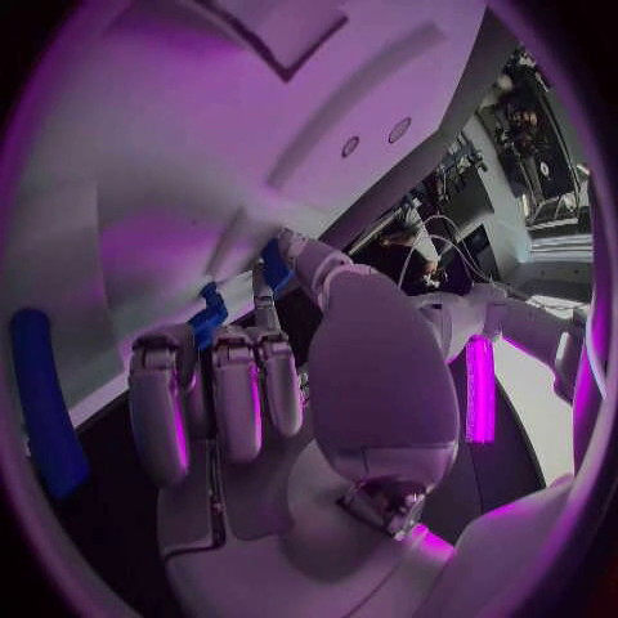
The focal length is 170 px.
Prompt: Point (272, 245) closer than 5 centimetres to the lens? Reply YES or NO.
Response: NO

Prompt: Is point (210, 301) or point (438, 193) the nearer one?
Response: point (210, 301)

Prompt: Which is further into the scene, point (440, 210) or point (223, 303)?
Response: point (440, 210)

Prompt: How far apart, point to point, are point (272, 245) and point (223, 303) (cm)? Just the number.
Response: 5.4

